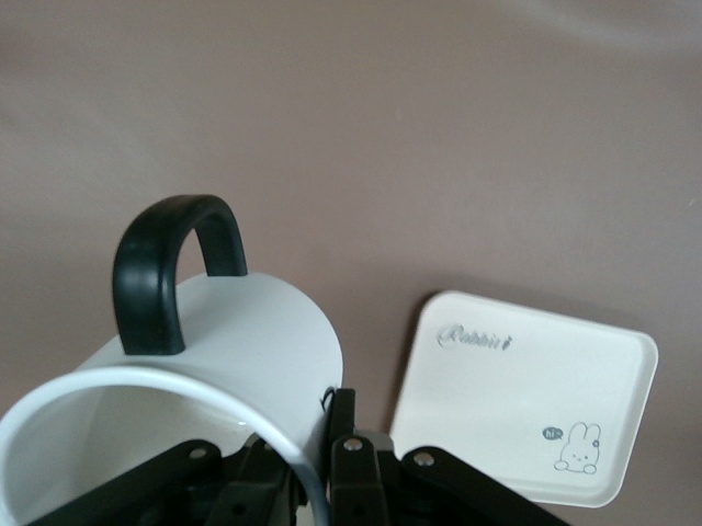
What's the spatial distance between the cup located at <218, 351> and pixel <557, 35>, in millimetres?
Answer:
497 millimetres
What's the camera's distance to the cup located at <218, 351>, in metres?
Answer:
0.115 metres
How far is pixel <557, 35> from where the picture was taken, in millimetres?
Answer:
447 millimetres
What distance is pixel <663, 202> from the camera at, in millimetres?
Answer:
492 millimetres
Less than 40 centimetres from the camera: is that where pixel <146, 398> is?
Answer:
yes
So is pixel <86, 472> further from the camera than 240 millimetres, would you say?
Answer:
no
